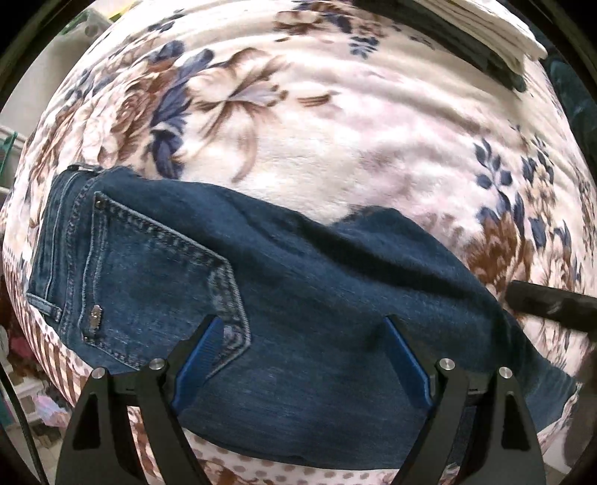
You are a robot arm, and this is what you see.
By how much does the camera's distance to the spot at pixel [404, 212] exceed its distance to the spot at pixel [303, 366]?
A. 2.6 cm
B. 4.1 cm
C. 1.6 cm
B
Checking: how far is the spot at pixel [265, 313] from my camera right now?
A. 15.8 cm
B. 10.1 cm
A
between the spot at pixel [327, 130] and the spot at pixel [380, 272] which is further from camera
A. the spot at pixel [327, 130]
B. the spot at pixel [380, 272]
A
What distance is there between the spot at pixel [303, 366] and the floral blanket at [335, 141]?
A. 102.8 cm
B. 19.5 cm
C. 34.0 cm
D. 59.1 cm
B
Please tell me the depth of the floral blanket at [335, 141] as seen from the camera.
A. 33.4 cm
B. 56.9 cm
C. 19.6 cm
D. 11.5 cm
C
